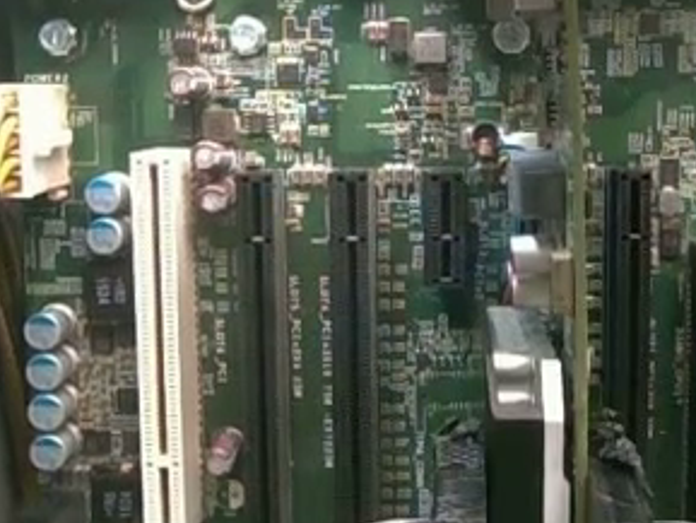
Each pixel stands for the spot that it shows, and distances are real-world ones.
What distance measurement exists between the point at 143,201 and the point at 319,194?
0.037 m

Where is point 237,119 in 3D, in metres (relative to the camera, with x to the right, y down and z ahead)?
(-0.024, -0.032, 0.215)

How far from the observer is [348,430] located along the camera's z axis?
0.224 m

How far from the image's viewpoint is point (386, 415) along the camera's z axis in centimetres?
22.3

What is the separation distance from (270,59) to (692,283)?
107mm

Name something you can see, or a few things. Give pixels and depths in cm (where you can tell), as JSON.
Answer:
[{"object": "motherboard", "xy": [367, 304], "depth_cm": 21.8}, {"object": "gpu", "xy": [531, 413]}]

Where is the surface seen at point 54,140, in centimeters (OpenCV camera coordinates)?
(-6.2, -2.6, 21.0)

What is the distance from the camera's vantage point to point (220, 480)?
8.99 inches

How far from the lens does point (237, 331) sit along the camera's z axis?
0.223 meters

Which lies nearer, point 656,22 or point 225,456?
point 656,22

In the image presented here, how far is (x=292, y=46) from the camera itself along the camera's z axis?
21.1cm

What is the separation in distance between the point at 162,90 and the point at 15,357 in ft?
0.222

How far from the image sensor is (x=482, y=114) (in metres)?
0.209

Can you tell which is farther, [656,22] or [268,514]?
[268,514]

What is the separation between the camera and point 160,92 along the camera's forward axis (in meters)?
0.216

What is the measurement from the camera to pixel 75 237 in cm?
22.2

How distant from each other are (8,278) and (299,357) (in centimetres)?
6.6
